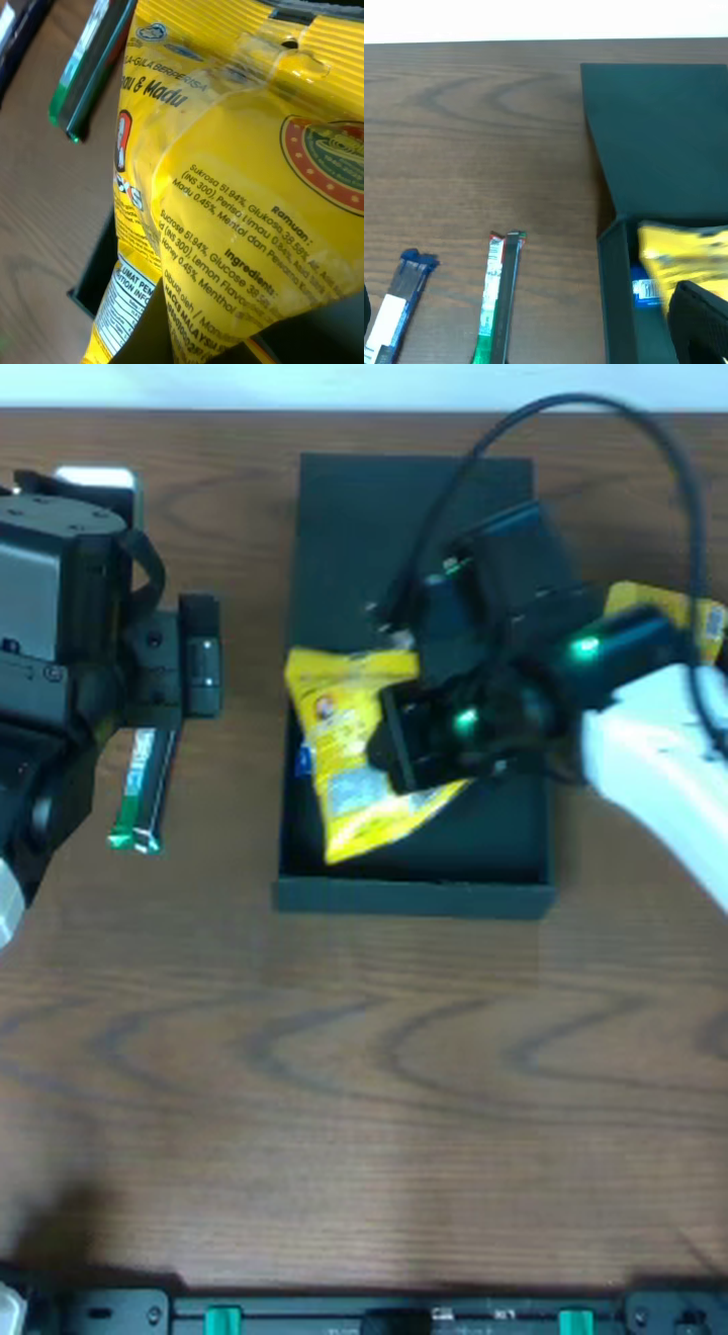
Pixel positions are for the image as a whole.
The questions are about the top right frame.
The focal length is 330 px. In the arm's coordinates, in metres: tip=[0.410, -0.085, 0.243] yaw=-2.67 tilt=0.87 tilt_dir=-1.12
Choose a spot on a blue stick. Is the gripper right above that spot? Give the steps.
Blue stick: pixel (397, 302)
Where the gripper would land: (510, 318)
Gap right in the picture ≈ -0.107 m
Gap up in the picture ≈ 0.013 m
Picture right, in the arm's axes = (cos(yaw), sin(yaw)) = (cos(-2.67), sin(-2.67)) = (-0.891, -0.454)
Picture up, in the arm's axes = (-sin(yaw), cos(yaw)) = (0.454, -0.891)
Move = gap right × picture right + gap up × picture up = -0.107 × (-0.891, -0.454) + 0.013 × (0.454, -0.891) = (0.101, 0.037) m
Goal = tip + move = (0.410, -0.085) + (0.101, 0.037) = (0.511, -0.048) m
Distance to move = √(0.101² + 0.037²) = 0.108 m
Lined up (within 0.02 m)? 0.108 ≥ 0.02, so no
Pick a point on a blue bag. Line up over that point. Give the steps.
Blue bag: pixel (646, 291)
Where the gripper would land: (510, 318)
Gap right in the picture ≈ 0.123 m
Gap up in the picture ≈ 0.023 m
Picture right, in the arm's axes = (cos(yaw), sin(yaw)) = (cos(-2.67), sin(-2.67)) = (-0.891, -0.454)
Picture up, in the arm's axes = (-sin(yaw), cos(yaw)) = (0.454, -0.891)
Move = gap right × picture right + gap up × picture up = 0.123 × (-0.891, -0.454) + 0.023 × (0.454, -0.891) = (-0.099, -0.076) m
Goal = tip + move = (0.410, -0.085) + (-0.099, -0.076) = (0.311, -0.161) m
Distance to move = √((-0.099)² + (-0.076)²) = 0.125 m
Lined up to begin with (within 0.02 m)? 0.125 ≥ 0.02, so no
